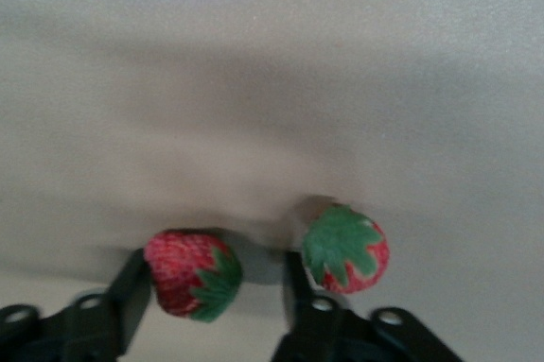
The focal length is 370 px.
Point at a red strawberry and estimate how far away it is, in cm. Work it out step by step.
Pixel: (196, 269)
Endpoints: (152, 271), (240, 282)
Apparent size = sqrt((240 - 152)^2 + (282 - 271)^2) = 89 px
Physical size ≈ 3.3 cm
Depth = focal length * physical size / apparent size = 370 * 3.3 / 89 = 13.7 cm
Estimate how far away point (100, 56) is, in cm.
12.4
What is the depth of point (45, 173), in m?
0.139
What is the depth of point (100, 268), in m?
0.154
